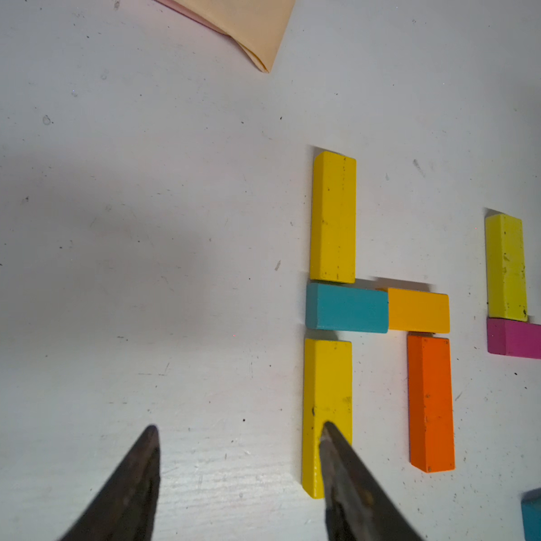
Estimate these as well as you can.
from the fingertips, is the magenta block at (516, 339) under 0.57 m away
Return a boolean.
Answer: True
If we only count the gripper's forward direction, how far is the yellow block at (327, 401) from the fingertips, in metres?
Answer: ~0.078 m.
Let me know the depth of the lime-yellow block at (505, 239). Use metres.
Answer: ~0.276 m.
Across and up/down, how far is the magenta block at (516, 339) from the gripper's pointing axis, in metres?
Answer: Right by 0.241 m / down by 0.083 m.
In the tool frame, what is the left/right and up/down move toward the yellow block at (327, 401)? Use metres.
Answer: Right by 0.059 m / down by 0.076 m.
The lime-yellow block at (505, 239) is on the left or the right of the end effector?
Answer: Right.
